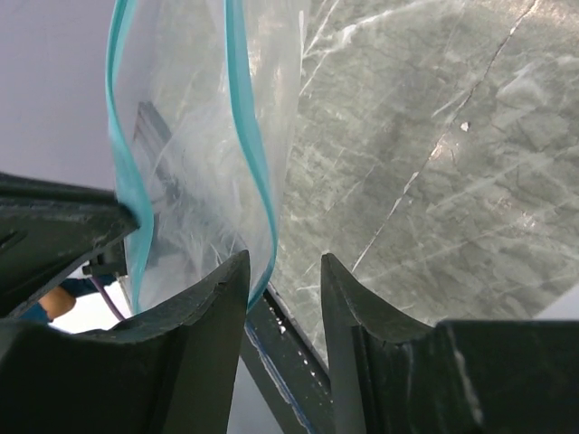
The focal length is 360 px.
Q: How much distance separates the camera from the surface at 235,258? Give it in cm.
A: I'd estimate 13.2 centimeters.
Q: How much distance separates the camera from the surface at 432,264? Give it in cm.
A: I'd estimate 24.6 centimeters.
Q: How much distance separates the camera from the surface at 241,353? Give it in cm.
A: I'd estimate 47.9 centimeters.
Q: How much distance separates the camera from the surface at 118,268? Give it in cm.
A: I'd estimate 43.8 centimeters.
Q: How much distance separates the camera from the surface at 439,152? Give it in cm.
A: I'd estimate 23.1 centimeters.
Q: How much distance separates the camera from the surface at 91,108? Give it in cm.
A: I'd estimate 62.3 centimeters.
Q: The surface at 29,78 — depth? Give it in cm.
A: Roughly 54.0 centimeters.
Q: What's the as-the-crow-flies distance from the surface at 432,264 to the surface at 439,152? Give it in cm.
A: About 7.7 centimeters.
